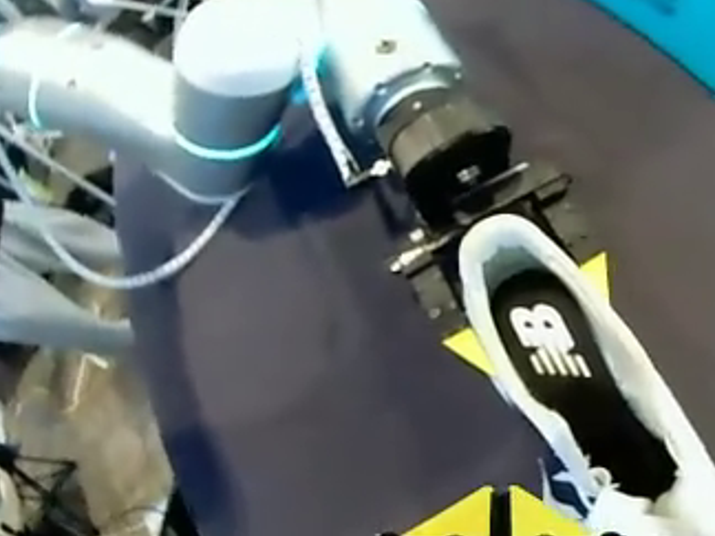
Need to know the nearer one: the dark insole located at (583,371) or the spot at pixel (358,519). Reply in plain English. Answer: The dark insole located at (583,371) is in front.
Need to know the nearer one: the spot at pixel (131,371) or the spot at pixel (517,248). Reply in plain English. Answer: The spot at pixel (517,248) is in front.
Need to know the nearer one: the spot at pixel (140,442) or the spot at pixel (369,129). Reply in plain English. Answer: The spot at pixel (369,129) is in front.
